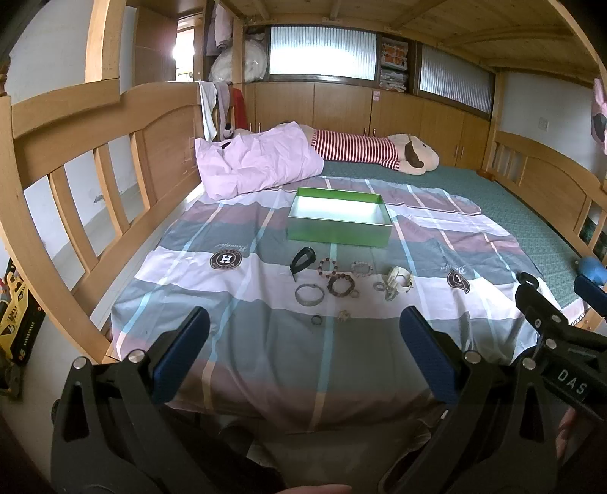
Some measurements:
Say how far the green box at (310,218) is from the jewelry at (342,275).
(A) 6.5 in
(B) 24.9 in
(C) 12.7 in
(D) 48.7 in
(A) 6.5 in
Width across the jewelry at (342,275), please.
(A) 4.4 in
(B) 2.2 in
(B) 2.2 in
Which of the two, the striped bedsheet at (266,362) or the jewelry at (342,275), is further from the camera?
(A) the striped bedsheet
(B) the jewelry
(B) the jewelry
